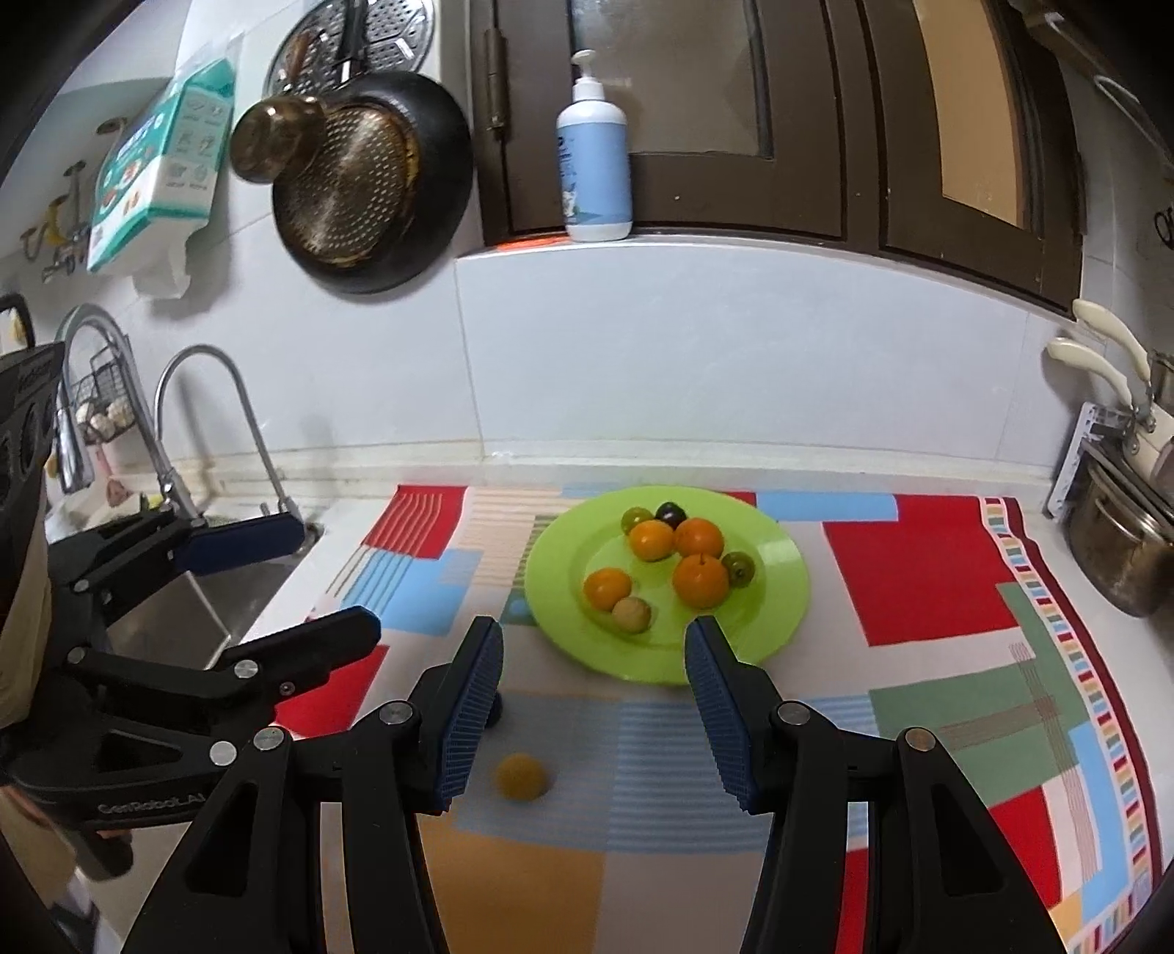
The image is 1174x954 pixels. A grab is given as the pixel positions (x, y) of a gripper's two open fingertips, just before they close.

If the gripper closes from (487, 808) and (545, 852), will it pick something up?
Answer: No

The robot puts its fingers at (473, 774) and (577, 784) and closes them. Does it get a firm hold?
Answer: Yes

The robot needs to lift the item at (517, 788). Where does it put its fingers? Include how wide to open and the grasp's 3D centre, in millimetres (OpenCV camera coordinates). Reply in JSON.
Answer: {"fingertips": [[485, 800], [561, 765]], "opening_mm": 48, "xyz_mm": [-39, 156, 216]}

